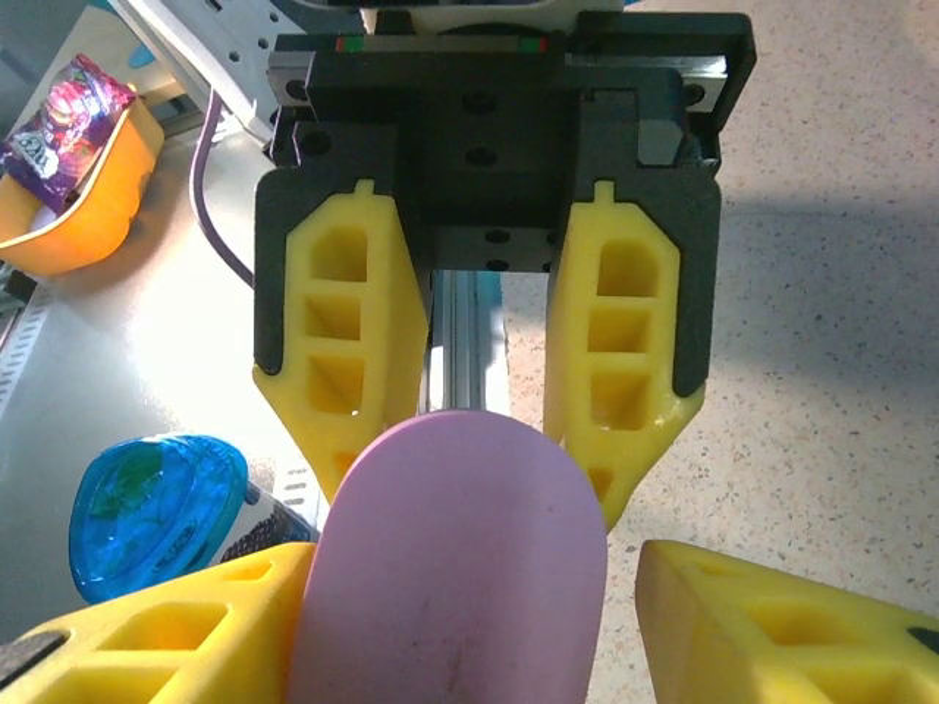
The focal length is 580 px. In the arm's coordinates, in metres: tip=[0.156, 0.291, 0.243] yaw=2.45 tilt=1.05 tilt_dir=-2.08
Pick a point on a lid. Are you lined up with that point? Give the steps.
Lid: at (157, 502)
Spot straight below the gripper: (480, 571)
Gap right in the picture ≈ -0.217 m
Gap up in the picture ≈ 0.076 m
Picture right, in the arm's axes = (cos(yaw), sin(yaw)) = (cos(2.45), sin(2.45)) = (-0.770, 0.638)
Picture up, in the arm's axes = (-sin(yaw), cos(yaw)) = (-0.638, -0.770)
Move = gap right × picture right + gap up × picture up = -0.217 × (-0.770, 0.638) + 0.076 × (-0.638, -0.770) = (0.119, -0.197) m
Goal = tip + move = (0.156, 0.291) + (0.119, -0.197) = (0.275, 0.094) m
Distance to move = √(0.119² + (-0.197)²) = 0.230 m
Lined up (within 0.02 m)? 0.230 ≥ 0.02, so no
